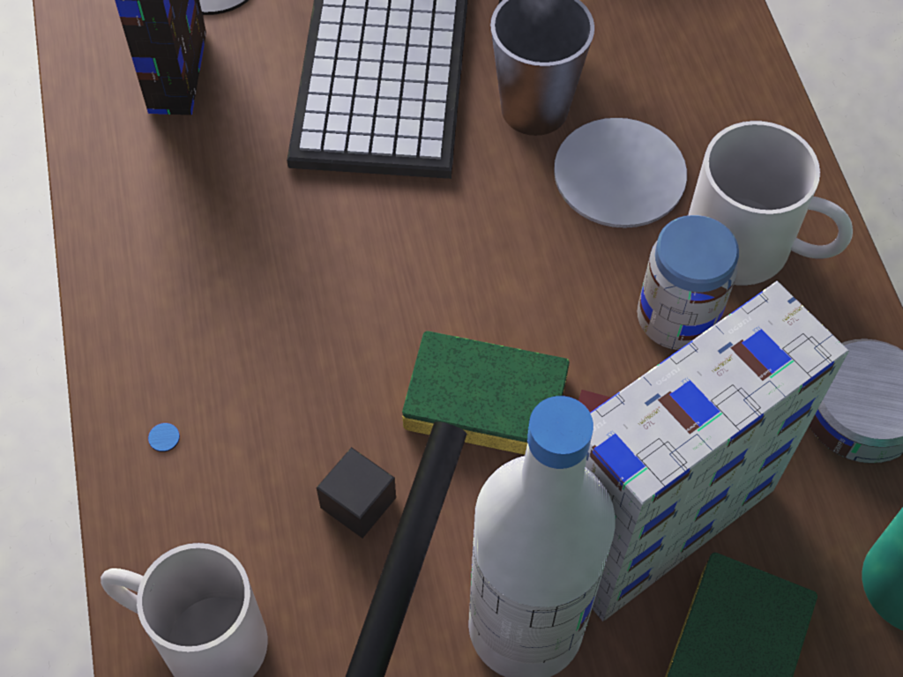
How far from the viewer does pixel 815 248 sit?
1.007m

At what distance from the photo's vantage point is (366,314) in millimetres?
1010

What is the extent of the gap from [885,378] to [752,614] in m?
0.203

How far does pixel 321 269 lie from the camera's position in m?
1.029

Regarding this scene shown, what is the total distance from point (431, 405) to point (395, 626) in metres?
0.196

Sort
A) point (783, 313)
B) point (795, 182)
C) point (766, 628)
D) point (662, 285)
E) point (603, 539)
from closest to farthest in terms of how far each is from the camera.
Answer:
1. point (603, 539)
2. point (783, 313)
3. point (766, 628)
4. point (662, 285)
5. point (795, 182)

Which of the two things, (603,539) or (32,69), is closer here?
(603,539)

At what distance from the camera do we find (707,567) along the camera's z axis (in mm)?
881

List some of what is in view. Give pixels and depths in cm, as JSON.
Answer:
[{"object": "jar", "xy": [687, 280], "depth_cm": 91.5}, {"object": "bottle", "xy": [540, 547], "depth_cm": 69.7}]

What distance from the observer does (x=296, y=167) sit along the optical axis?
1073mm

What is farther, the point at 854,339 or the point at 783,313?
the point at 854,339

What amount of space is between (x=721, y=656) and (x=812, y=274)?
32.4 cm

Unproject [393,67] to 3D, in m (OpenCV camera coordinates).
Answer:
(-0.047, -0.222, 1.106)

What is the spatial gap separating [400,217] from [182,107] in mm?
204

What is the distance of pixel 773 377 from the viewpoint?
758mm

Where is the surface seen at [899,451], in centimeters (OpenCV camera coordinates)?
(31.1, 7.9, 93.9)

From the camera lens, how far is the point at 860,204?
216.3cm

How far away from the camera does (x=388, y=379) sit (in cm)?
98.3
